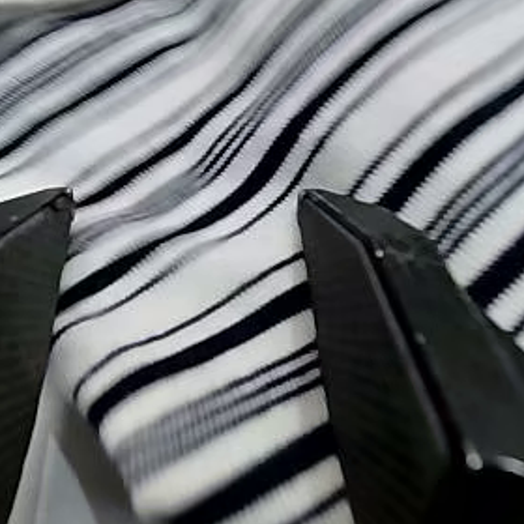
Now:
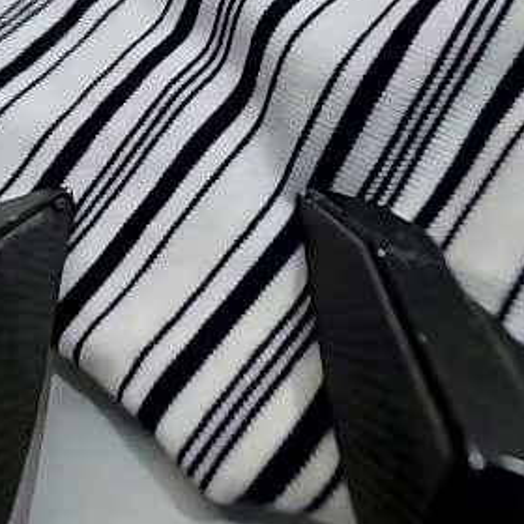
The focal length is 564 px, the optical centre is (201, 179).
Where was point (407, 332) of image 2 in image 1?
on the gripper
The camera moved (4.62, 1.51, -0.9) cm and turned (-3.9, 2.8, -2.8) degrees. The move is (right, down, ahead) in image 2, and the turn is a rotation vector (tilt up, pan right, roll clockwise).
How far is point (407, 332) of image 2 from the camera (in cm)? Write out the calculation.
In image 1: it moves with the camera, so can't triangulate
Depth by eye ≈ 6.0 cm
